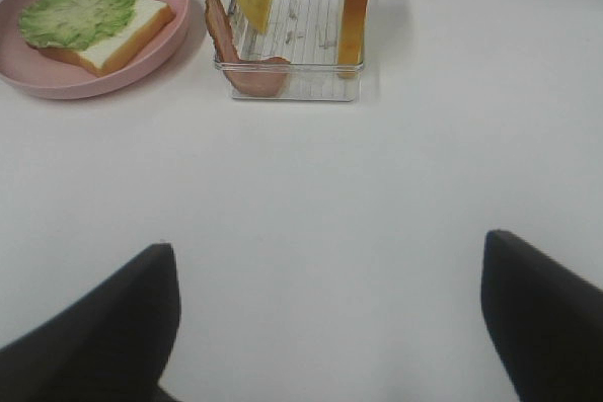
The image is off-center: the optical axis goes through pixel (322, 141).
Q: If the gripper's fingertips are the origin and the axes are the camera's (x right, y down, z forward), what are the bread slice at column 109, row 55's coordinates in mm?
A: -200, -112, 360
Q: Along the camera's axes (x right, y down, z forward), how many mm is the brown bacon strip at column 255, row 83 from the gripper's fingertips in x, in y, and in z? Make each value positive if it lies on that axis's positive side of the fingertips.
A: -60, -83, 340
